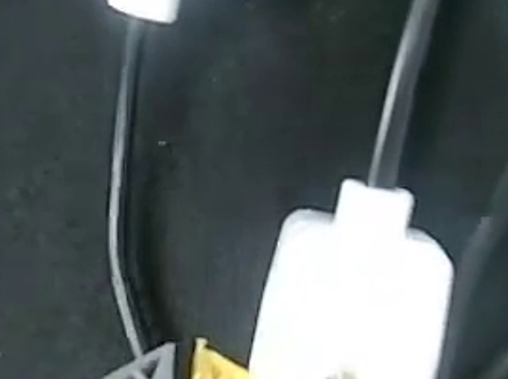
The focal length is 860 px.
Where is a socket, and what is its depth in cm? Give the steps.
Position in the image: (346, 342)
Edges: (263, 298), (442, 340)
Apparent span = √((442 - 263)² + (340 - 298)²) = 184 px
Actual span ≈ 3.0 cm
Distance = focal length × actual span / apparent span = 860 × 3.0 / 184 = 14.0 cm
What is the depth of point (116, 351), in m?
0.16
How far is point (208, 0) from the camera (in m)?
0.14
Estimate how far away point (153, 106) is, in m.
0.14
